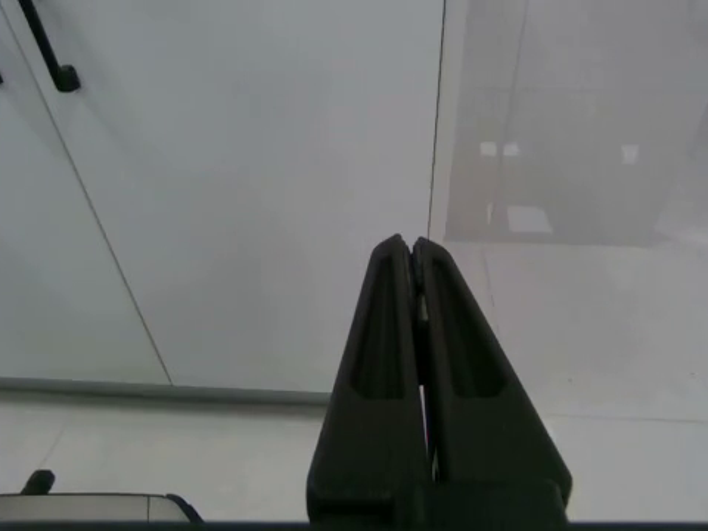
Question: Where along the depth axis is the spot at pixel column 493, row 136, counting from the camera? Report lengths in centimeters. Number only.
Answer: 107.5

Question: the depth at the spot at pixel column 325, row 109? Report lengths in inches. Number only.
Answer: 18.2

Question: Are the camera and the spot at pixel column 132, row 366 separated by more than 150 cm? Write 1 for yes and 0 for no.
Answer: 0

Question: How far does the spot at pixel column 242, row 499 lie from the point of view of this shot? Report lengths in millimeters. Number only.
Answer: 757

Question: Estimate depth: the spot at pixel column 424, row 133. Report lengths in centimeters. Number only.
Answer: 47.0

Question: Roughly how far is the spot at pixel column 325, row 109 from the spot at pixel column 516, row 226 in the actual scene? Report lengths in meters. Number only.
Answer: 0.909

